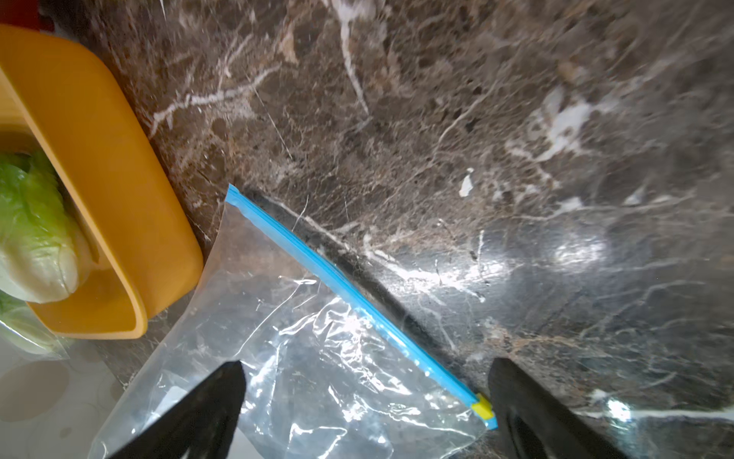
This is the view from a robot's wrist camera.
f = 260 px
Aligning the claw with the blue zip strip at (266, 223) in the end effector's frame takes 3 inches to the left and 0 inches up.
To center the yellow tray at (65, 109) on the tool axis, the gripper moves 8 inches to the left and 3 inches up.
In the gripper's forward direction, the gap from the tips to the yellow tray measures 5 inches.
